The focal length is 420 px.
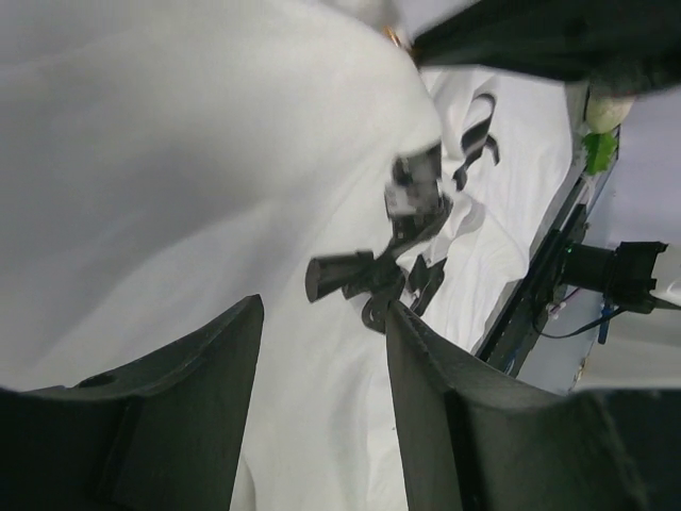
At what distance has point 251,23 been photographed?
18.0 centimetres

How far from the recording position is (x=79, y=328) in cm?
15.7

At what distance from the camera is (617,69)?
0.522 ft

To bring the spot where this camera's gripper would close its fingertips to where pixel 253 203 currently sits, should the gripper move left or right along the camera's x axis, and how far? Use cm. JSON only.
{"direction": "left", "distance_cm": 3.5}

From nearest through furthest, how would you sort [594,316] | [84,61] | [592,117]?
[84,61] < [592,117] < [594,316]

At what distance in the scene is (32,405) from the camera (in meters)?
0.043

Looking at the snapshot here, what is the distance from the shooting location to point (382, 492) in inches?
13.89

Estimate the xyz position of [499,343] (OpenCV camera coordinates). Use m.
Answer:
(0.196, 0.104, 0.507)

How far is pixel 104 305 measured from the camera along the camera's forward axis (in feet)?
0.530

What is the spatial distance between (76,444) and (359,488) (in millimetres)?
317

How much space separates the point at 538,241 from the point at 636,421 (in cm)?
55.8

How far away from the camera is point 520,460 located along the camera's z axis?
0.155ft

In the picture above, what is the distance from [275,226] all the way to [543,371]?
661 millimetres

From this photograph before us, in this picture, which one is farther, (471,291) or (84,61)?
(471,291)

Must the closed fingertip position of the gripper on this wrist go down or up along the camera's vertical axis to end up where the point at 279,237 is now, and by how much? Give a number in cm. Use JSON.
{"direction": "up", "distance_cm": 2.8}

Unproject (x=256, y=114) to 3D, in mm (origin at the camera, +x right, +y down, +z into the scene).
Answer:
(-38, -66, 192)

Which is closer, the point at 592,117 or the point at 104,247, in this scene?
the point at 104,247

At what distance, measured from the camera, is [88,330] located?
0.160 meters

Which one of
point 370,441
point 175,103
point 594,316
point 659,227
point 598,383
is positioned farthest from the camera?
point 598,383

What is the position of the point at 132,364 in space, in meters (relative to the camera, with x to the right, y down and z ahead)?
(-0.043, 0.022, 0.087)

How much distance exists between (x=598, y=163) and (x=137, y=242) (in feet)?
2.011

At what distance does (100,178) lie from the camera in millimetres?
154

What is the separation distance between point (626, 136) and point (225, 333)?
84.5 centimetres

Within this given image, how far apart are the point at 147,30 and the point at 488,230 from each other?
1.056 feet

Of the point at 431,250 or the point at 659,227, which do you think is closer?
the point at 431,250

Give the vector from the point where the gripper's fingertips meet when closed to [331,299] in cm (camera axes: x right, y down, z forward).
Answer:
(0.1, 0.8, 10.5)

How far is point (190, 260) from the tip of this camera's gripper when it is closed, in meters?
0.070
